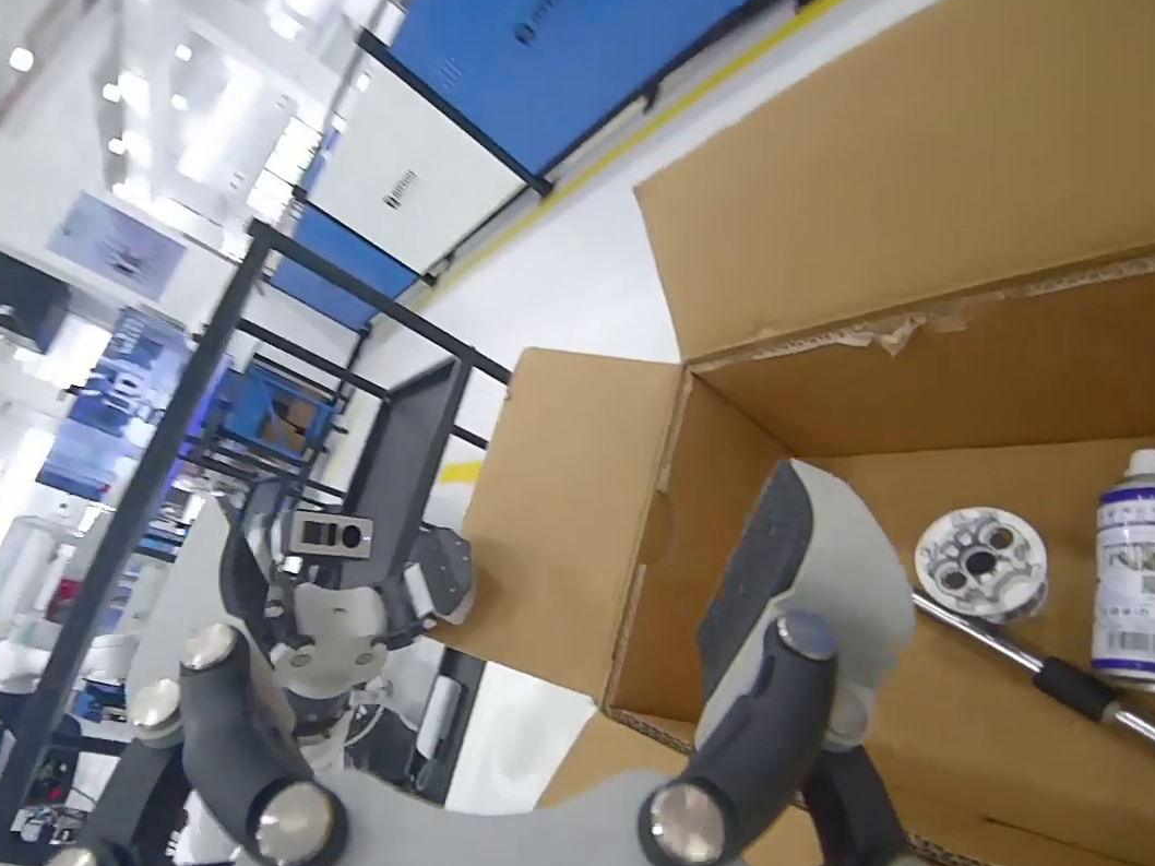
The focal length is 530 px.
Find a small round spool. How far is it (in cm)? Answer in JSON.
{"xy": [981, 560], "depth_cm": 26.4}
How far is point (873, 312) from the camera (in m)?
0.256
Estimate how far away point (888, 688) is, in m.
0.323
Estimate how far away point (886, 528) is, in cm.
35.7
